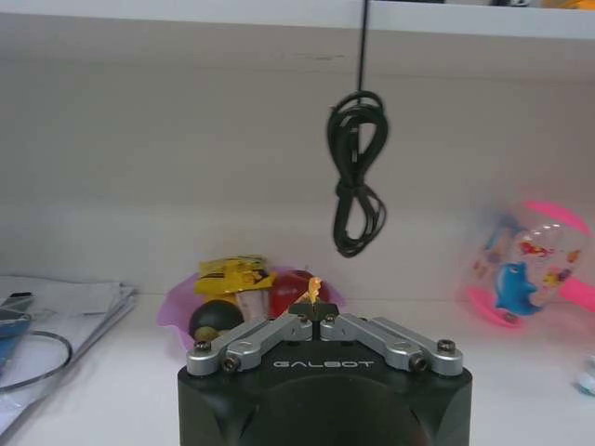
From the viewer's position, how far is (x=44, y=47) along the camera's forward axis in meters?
0.36

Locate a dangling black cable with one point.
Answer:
(355, 177)

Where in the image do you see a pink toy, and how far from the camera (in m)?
(530, 261), 0.450 m

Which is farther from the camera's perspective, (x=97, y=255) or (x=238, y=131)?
(x=97, y=255)

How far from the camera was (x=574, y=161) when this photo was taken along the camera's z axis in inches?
19.78

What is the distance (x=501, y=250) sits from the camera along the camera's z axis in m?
0.49

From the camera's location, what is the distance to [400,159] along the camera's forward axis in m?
0.50

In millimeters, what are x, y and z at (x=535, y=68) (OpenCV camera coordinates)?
(245, -160, 366)

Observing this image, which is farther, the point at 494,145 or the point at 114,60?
the point at 494,145

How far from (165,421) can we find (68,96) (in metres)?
0.42

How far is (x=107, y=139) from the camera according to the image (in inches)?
19.34

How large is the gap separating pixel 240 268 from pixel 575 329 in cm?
46.6

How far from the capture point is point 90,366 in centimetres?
39.2

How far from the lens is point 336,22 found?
24.1cm

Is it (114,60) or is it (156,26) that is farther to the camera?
(114,60)

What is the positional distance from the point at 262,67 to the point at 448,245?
0.36 m

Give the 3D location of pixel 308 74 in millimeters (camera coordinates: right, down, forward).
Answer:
(19, -194, 467)

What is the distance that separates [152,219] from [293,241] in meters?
0.21

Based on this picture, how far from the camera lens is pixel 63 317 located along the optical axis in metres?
0.44
